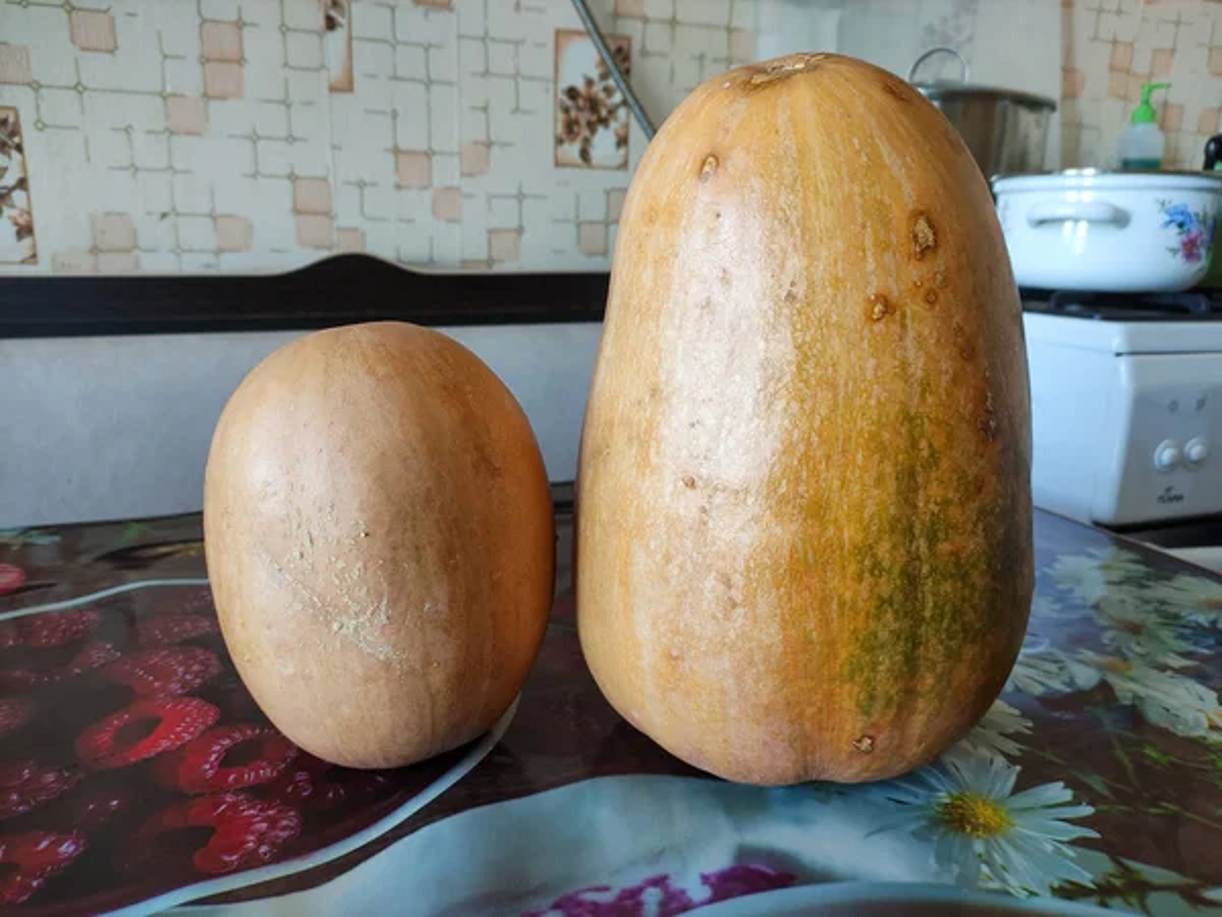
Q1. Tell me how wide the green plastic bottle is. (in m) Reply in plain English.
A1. The width of the green plastic bottle is 0.06 meters.

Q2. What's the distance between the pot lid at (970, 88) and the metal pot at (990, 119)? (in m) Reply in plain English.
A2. Going straight from the pot lid at (970, 88) to the metal pot at (990, 119) covers 0.05 meters.

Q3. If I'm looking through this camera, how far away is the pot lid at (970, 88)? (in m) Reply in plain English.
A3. Measured from the camera, the pot lid at (970, 88) is 1.44 meters away.

